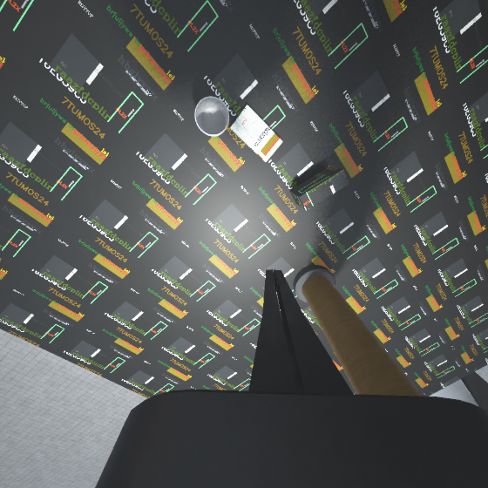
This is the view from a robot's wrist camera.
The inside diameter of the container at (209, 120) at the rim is 0.04 m.
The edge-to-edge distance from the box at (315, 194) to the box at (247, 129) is 0.07 m.
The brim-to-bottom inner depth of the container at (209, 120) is 0.06 m.
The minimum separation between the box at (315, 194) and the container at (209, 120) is 0.15 m.
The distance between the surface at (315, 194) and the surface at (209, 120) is 0.20 m.
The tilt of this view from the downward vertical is 25°.
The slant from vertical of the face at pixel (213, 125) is 90°.
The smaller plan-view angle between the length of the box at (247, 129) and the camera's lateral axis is 41°.
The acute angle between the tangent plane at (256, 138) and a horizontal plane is 0°.
